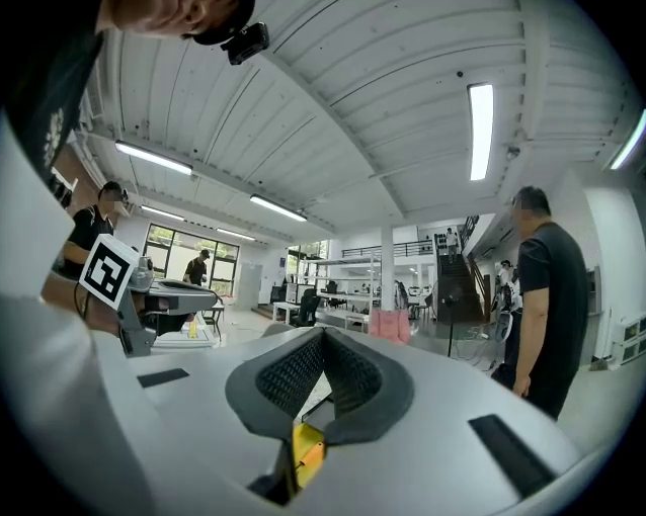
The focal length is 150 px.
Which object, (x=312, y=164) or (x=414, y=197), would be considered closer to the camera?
(x=312, y=164)

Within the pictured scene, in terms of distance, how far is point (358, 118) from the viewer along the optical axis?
125.8 cm

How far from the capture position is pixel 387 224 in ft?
10.843

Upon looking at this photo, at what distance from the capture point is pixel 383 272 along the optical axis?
3.167m

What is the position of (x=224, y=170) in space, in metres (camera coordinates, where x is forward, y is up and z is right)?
(2.132, 1.475, -1.676)

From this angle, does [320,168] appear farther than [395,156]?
Yes

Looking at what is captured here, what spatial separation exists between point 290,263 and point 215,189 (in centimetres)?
356.6

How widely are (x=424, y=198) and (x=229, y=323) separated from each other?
5.500 metres

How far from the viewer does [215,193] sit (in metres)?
2.833

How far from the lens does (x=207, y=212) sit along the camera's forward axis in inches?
138.52

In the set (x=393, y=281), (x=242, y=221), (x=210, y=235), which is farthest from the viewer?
(x=210, y=235)

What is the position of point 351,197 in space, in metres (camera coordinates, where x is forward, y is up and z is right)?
(2.820, 1.162, 0.556)

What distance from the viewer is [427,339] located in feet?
8.229

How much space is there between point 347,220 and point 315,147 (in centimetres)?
231.1

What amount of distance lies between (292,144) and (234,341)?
11.832ft

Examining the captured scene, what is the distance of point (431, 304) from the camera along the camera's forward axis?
385.0cm

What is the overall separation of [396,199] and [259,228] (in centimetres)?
402.0

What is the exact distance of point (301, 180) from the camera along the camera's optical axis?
242.8cm

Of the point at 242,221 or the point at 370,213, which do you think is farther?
the point at 242,221

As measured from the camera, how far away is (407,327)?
215.7cm

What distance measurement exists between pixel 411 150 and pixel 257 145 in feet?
6.537

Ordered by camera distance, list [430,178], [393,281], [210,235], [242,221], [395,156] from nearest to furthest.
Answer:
[395,156], [430,178], [393,281], [242,221], [210,235]

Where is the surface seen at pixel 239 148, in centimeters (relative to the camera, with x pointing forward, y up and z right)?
(169.4, 150.9, -115.6)
